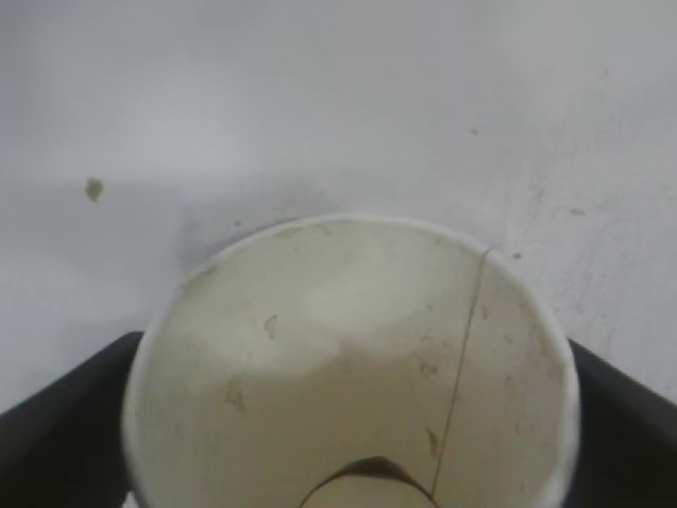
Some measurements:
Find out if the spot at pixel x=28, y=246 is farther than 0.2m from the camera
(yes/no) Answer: No.
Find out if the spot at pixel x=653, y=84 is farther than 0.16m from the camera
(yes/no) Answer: No.
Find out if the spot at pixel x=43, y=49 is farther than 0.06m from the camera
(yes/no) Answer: Yes.
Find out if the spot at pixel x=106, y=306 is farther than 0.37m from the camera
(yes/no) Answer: No.
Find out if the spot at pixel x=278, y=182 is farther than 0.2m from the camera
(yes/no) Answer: No.
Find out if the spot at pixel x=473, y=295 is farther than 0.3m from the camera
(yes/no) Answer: No.
